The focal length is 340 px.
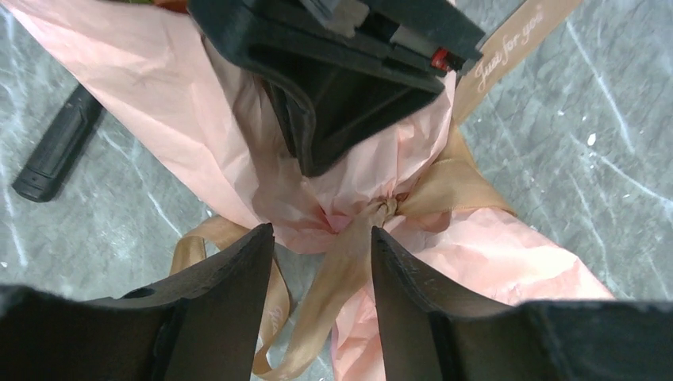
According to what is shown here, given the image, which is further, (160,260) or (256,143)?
(160,260)

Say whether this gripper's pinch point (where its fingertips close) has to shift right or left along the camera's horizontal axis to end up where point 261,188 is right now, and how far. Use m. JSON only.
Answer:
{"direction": "left", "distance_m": 0.029}

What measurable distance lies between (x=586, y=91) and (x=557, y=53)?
33 mm

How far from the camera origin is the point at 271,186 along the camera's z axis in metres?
0.166

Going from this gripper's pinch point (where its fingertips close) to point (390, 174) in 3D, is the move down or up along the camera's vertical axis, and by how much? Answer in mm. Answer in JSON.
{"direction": "up", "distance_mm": 27}

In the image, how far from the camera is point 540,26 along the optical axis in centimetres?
22.5

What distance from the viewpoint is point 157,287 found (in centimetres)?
8.1

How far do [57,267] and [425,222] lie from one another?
0.208 m

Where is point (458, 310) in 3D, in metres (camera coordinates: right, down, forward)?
(0.022, 0.022, 0.062)

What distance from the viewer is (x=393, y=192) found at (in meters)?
0.179

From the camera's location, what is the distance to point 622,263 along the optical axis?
23.3 cm

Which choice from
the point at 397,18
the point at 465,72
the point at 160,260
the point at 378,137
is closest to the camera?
the point at 397,18

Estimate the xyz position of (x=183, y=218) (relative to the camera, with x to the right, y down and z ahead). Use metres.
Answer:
(-0.090, 0.015, 0.202)

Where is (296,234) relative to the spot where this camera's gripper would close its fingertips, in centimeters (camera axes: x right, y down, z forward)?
(-1.4, 0.4, 2.8)

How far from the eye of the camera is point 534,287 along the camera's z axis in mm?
156

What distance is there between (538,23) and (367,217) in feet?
0.595

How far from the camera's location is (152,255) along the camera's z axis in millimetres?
200

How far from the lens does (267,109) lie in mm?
159

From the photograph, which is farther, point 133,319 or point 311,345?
point 311,345

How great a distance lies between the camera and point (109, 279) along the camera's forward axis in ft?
0.647

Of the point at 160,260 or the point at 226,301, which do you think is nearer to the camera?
the point at 226,301

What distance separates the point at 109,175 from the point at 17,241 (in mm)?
62

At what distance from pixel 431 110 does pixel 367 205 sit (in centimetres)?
6.0

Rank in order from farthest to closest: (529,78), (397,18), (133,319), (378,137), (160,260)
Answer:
(529,78) → (160,260) → (378,137) → (397,18) → (133,319)

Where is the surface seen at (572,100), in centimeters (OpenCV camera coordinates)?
(16.1, -6.2, 23.0)

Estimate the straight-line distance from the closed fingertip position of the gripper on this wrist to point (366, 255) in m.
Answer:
0.027

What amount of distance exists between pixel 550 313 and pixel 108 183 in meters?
0.225
